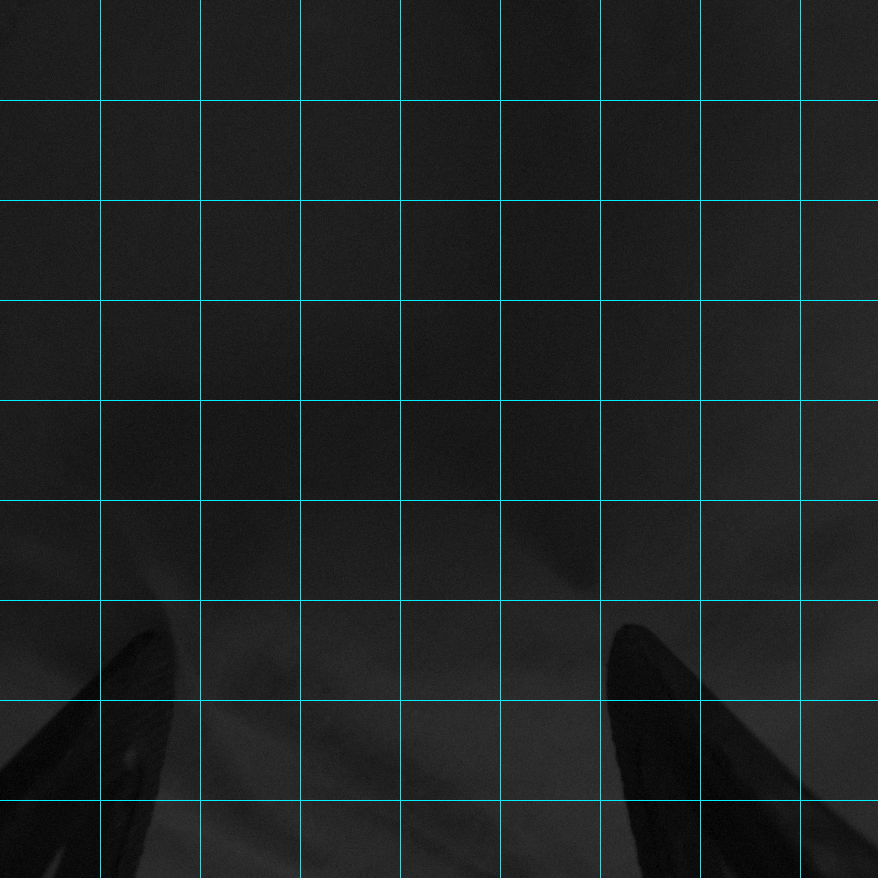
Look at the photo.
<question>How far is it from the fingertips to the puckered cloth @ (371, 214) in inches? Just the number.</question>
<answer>2.8</answer>
